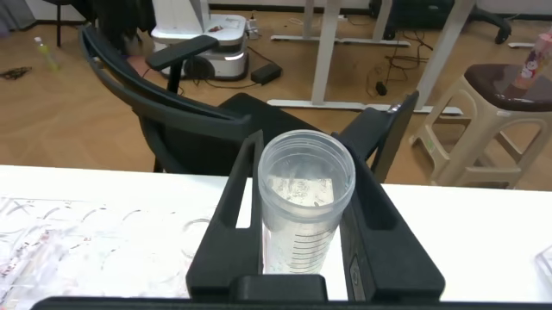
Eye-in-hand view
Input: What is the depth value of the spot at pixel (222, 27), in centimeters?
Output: It's roughly 179.8 centimeters from the lens.
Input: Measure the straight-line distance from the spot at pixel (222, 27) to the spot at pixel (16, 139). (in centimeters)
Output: My estimate is 130.7 centimeters.
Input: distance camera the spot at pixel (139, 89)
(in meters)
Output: 0.386 meters.
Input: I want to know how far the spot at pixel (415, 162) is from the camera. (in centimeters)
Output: 137.5 centimeters from the camera.
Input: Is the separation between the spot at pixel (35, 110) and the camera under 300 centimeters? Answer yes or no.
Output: Yes.
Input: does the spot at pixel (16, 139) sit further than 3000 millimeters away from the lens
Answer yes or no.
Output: No.
